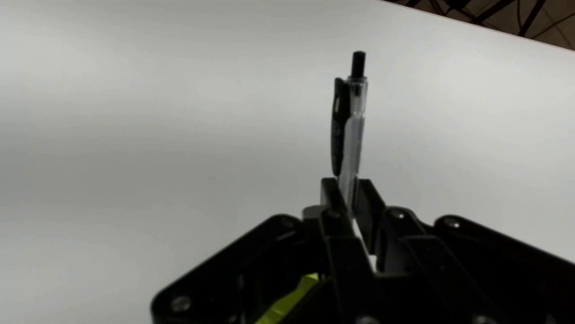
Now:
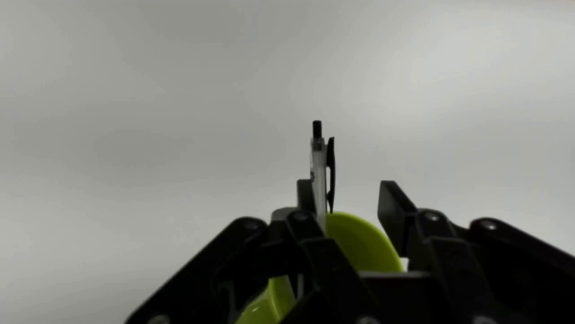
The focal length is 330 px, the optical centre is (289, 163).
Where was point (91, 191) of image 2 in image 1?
[147, 190]
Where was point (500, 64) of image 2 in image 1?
[507, 128]
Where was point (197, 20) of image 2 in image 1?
[242, 45]
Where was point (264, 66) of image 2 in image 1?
[292, 101]
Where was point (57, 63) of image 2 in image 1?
[123, 75]
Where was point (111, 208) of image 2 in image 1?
[160, 205]
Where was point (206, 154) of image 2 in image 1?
[232, 174]
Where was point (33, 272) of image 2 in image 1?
[109, 240]
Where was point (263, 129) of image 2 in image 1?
[279, 160]
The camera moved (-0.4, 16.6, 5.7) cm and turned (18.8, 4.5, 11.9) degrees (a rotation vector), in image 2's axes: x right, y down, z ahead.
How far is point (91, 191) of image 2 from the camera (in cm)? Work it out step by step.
Match in image 1: (147, 190)
Lens distortion: small
With the camera's turn undone = (147, 190) rotated by (-18.8, -4.5, -11.9) degrees = (120, 347)
Shift in y = 347 - 191 = 156 px
Pixels from centre = 347 - 163 = 184 px
Depth = (focal length × move down - pixels from centre × move ahead) / shift = (330 × 16.6 - 184 × 5.7) / 156 = (5478 - 1048.8) / 156 = 4429.2 / 156 = 28.4 cm
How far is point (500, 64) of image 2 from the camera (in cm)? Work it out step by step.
Match in image 1: (507, 128)
Lens distortion: small
With the camera's turn undone = (507, 128) rotated by (-18.8, -4.5, -11.9) degrees = (471, 196)
Shift in y = 196 - 64 = 132 px
Pixels from centre = 196 - 163 = 33 px
Depth = (focal length × move down - pixels from centre × move ahead) / shift = (330 × 16.6 - 33 × 5.7) / 132 = (5478 - 188.1) / 132 = 5289.9 / 132 = 40.1 cm
